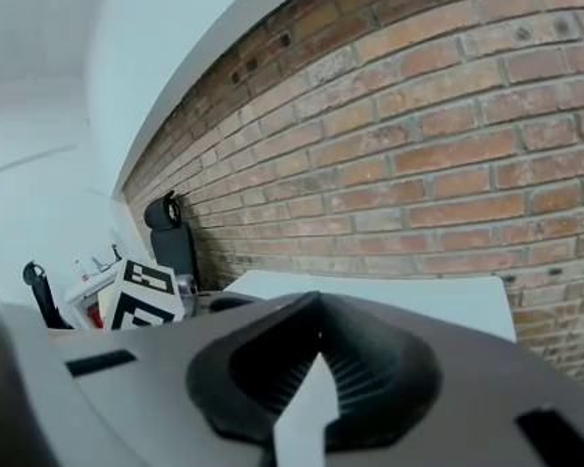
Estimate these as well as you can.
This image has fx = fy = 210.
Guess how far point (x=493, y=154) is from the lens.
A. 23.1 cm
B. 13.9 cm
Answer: A
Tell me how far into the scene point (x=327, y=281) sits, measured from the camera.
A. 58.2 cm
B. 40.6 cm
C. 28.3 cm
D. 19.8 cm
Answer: A
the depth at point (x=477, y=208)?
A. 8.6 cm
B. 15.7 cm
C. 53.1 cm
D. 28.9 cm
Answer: D
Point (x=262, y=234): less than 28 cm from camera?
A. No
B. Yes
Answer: A
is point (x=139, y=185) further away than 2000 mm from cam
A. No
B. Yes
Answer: A
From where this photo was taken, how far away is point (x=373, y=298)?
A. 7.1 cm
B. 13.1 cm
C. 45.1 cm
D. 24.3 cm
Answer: C
